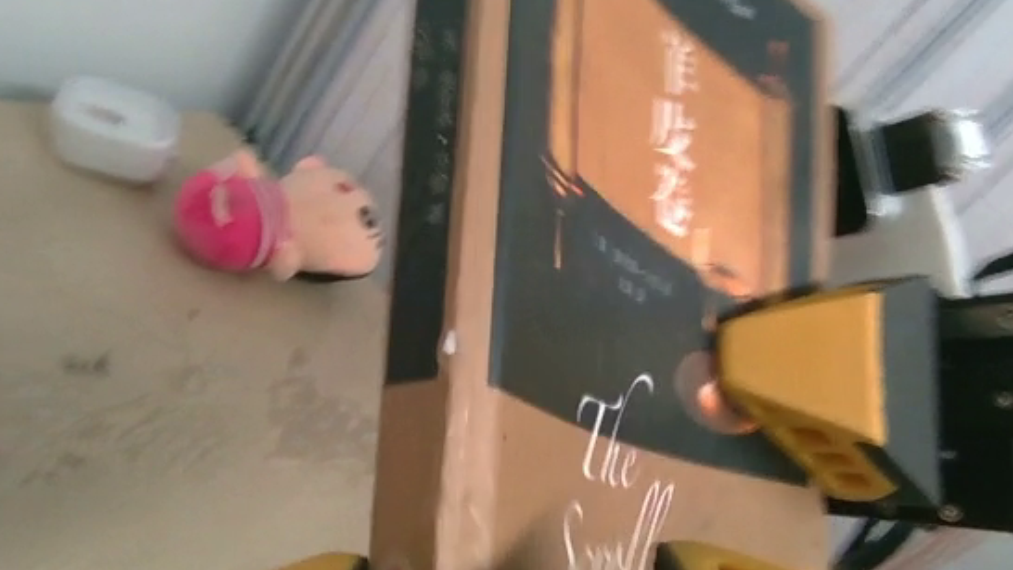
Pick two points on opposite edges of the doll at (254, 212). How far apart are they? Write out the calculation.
Real size ≈ 17.1 cm
Edges: (174, 204), (380, 227)
Size in the image = √((380 − 174)² + (227 − 204)²) = 207 px
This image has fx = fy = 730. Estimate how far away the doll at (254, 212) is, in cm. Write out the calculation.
Depth = focal length × real size ÷ size in the image = 730 × 17.1 ÷ 207 = 60.3 cm
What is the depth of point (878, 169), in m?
0.221
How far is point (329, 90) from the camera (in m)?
0.806
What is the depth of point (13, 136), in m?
0.567
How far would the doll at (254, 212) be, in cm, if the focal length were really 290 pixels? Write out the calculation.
Depth = focal length × real size ÷ size in the image = 290 × 17.1 ÷ 207 = 24.0 cm
